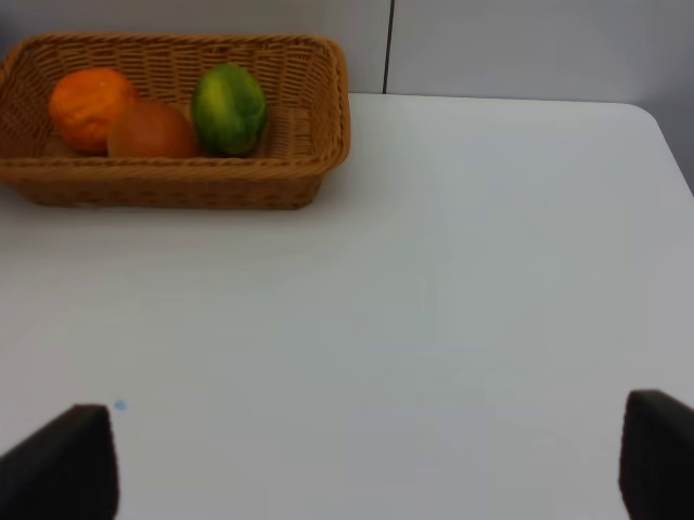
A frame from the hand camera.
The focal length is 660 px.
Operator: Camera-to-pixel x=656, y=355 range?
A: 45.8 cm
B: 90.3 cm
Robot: A
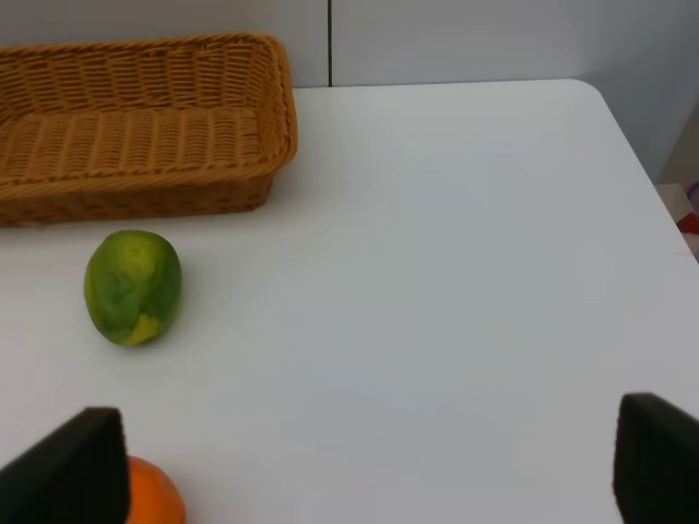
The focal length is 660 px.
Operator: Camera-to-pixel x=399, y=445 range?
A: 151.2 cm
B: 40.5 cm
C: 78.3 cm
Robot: B
